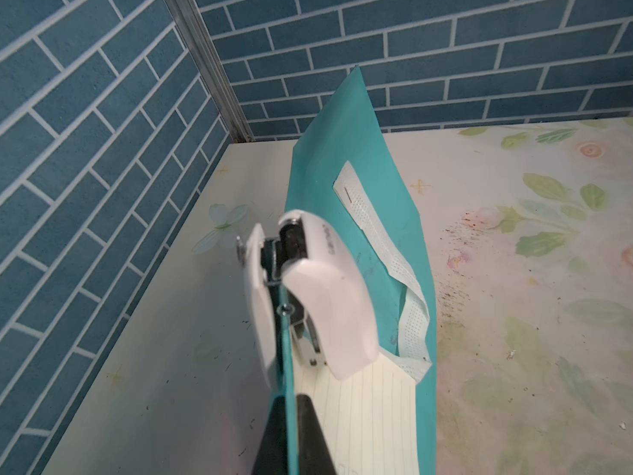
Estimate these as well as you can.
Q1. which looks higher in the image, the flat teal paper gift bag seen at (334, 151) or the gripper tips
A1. In the image, the flat teal paper gift bag seen at (334, 151) appears higher than the gripper tips.

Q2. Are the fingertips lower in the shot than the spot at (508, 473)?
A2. No.

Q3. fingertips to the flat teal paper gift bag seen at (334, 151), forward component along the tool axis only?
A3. Approx. 4.7 in.

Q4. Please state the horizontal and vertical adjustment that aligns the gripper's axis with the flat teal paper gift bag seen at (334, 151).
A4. To center the flat teal paper gift bag seen at (334, 151) on the tool axis, the gripper moves 1.0 in right and 2.0 in up.

